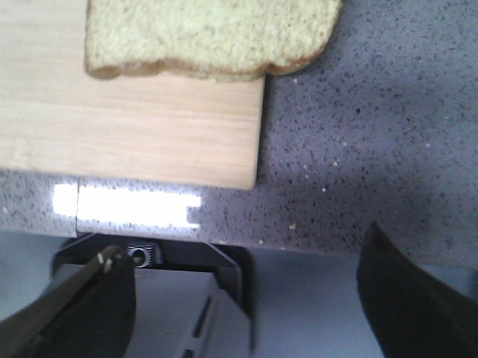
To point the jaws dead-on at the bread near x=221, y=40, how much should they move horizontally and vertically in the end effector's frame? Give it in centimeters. You'd move 1.2 centimeters left and 6.6 centimeters up.
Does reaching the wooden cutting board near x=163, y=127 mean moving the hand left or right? Pretty sure it's left.
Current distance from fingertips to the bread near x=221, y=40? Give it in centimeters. Around 13.6 centimeters to the bread near x=221, y=40.
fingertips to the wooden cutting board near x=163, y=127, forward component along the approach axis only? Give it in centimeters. Still 12.0 centimeters.
